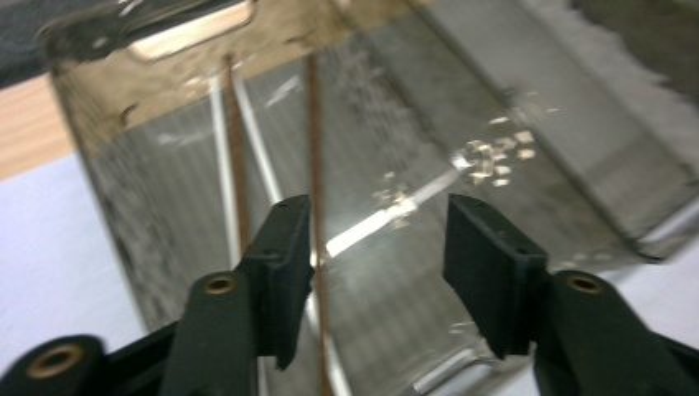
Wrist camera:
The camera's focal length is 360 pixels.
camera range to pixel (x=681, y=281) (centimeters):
23.3
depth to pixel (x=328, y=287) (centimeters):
21.7
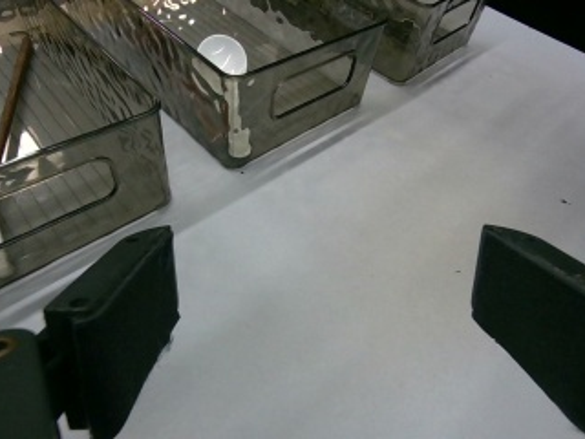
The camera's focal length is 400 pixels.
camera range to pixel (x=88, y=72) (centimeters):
27.2
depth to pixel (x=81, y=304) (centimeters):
6.5
